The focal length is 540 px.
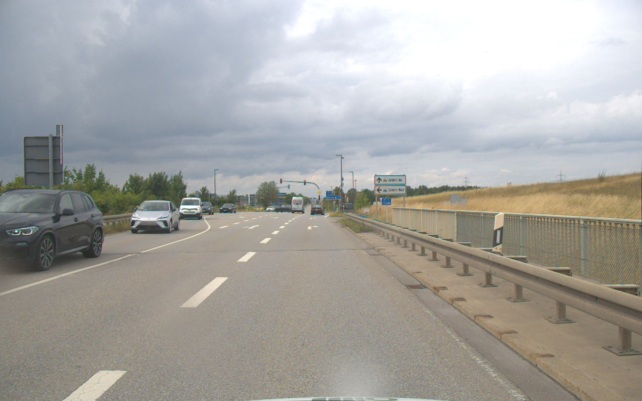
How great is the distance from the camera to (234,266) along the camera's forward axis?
13098 mm

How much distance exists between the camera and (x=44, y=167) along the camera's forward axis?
3218 centimetres

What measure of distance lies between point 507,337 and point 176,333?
375 cm

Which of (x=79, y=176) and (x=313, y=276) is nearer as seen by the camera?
(x=313, y=276)

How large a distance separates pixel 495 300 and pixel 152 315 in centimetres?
489

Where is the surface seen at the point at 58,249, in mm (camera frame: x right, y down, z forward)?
(-6056, 1125, 12225)

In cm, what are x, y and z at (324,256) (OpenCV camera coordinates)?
(-5, 164, 1575)

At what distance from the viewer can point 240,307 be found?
7.91 metres

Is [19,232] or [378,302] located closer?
[378,302]

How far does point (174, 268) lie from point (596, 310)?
31.4 feet

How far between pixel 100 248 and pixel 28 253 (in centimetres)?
385

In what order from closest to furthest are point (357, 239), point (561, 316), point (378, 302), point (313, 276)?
point (561, 316)
point (378, 302)
point (313, 276)
point (357, 239)

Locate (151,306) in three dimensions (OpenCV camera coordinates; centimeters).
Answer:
(-255, 151, 785)

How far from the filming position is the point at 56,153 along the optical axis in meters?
31.4

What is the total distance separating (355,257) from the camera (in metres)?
15.2

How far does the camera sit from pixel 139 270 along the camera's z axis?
12.2 meters

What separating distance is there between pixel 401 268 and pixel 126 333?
24.9 feet

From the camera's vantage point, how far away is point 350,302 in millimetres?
8354

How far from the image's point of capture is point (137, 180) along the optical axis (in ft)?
225

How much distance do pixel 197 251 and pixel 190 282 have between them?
7112 mm

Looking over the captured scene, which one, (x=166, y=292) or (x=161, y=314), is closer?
(x=161, y=314)

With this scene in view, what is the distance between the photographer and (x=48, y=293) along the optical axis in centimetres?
899

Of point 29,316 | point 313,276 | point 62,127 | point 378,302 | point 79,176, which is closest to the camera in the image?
point 29,316
